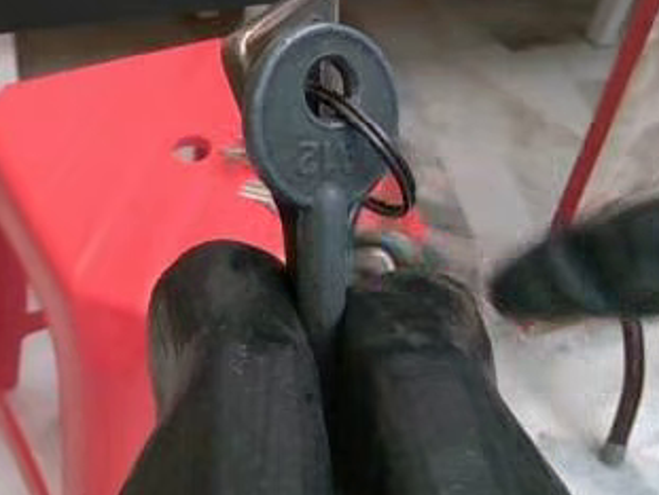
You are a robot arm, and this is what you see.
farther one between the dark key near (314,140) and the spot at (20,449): the spot at (20,449)
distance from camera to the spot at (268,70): 8 centimetres
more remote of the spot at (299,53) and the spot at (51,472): the spot at (51,472)
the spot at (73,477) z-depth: 61 centimetres
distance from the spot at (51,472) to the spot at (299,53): 87 centimetres
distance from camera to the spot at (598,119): 69 centimetres
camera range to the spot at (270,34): 9 centimetres
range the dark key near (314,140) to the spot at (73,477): 58 centimetres
